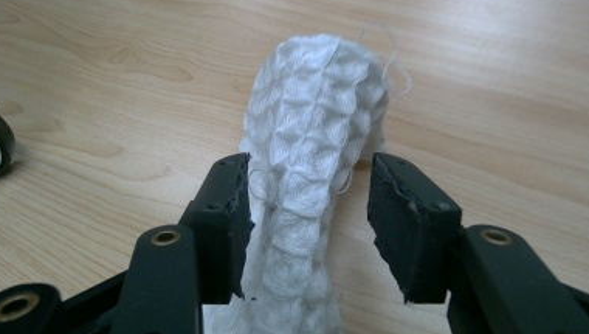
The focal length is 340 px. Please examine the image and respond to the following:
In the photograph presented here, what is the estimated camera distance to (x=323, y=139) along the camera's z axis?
85 millimetres

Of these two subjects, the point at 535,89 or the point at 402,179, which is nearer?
the point at 402,179

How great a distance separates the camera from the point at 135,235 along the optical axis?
160mm

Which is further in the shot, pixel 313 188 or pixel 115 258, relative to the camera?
pixel 115 258

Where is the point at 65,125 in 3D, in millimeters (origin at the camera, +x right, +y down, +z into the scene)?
(-137, -25, 195)

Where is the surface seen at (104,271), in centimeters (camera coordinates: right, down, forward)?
(-8.9, 4.9, 15.4)

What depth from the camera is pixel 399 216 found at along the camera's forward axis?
8.0 cm

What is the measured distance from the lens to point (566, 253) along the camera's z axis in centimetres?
13.8

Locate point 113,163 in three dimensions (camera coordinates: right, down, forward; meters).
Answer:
(-0.099, -0.002, 0.180)

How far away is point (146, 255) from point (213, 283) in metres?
0.02

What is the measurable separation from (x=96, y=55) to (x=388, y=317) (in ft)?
0.76

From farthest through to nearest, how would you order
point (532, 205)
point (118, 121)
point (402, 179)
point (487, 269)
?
point (118, 121) → point (532, 205) → point (402, 179) → point (487, 269)

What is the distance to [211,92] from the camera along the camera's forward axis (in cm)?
19.3

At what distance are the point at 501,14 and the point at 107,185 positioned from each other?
238 millimetres

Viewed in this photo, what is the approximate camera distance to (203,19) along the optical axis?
0.22 m

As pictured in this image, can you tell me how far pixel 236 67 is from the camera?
199 millimetres

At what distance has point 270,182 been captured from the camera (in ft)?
0.29

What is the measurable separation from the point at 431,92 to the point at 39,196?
216 mm

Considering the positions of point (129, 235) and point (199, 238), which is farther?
point (129, 235)

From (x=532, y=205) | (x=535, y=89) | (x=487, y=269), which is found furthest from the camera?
(x=535, y=89)

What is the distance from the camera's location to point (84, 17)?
0.24 m

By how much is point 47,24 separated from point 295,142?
0.26m

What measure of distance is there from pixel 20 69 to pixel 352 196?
0.776 feet
